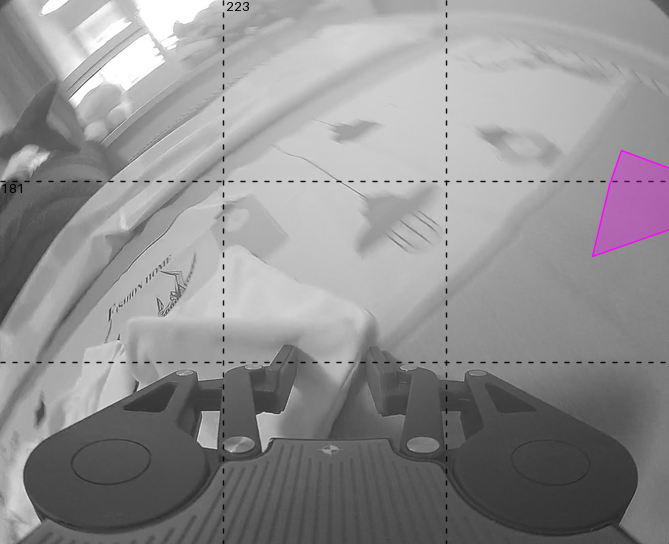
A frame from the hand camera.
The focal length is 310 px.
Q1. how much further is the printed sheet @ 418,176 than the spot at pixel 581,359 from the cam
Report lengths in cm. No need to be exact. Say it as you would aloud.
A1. eleven centimetres

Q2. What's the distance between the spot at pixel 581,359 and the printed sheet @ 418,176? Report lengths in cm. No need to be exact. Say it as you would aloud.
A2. fifteen centimetres

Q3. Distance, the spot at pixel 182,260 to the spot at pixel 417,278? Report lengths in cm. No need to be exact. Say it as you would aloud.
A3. twenty-two centimetres

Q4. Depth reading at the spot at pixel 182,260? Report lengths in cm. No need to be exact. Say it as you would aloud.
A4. twenty-seven centimetres

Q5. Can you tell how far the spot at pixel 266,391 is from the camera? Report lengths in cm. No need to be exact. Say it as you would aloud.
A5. nine centimetres

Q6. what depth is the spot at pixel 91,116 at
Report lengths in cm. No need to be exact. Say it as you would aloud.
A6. seventy-seven centimetres

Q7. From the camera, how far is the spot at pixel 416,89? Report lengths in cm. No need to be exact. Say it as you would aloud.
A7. thirty centimetres

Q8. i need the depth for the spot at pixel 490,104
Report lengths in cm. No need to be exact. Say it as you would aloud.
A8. twenty-two centimetres

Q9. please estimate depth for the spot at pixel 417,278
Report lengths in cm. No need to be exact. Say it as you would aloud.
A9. fifteen centimetres

